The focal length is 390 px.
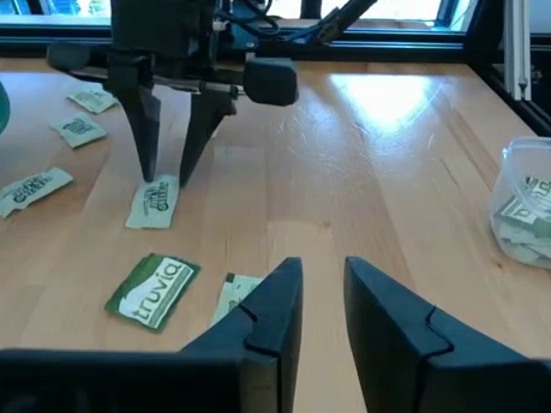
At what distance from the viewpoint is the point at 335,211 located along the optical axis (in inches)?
11.78

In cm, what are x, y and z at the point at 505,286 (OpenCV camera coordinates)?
(15.0, 5.2, 25.2)

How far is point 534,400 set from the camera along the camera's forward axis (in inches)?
1.39

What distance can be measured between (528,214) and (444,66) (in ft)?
1.164

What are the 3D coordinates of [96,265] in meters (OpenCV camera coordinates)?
(-0.116, 0.039, 0.252)

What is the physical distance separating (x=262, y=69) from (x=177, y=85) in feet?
0.232

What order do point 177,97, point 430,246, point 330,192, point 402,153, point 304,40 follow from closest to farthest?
point 430,246 → point 330,192 → point 402,153 → point 177,97 → point 304,40

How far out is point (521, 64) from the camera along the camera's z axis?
45.7cm

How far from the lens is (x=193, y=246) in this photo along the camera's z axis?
26.7 cm

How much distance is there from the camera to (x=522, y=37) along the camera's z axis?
45.9 cm

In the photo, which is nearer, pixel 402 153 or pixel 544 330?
pixel 544 330

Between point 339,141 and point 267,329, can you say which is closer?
point 267,329

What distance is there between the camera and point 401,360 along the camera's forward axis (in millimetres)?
64

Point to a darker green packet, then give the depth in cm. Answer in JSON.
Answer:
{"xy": [151, 289], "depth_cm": 23.5}

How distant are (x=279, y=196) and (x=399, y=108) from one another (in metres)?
0.204

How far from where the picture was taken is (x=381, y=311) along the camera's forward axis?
73 millimetres

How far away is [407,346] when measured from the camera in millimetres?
62

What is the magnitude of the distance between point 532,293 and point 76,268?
29.4cm
